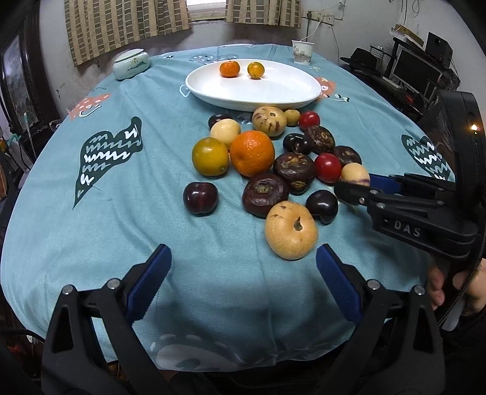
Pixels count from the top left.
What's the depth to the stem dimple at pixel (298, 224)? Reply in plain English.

Close to 13.6 centimetres.

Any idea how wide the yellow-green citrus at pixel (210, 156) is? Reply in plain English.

Around 3.7 centimetres, I'd say.

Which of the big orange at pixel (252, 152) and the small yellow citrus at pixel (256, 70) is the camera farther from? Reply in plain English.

That's the small yellow citrus.

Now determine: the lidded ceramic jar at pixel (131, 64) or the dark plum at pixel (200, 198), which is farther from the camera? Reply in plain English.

The farther one is the lidded ceramic jar.

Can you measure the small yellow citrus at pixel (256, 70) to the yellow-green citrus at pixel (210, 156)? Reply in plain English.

~27.8 centimetres

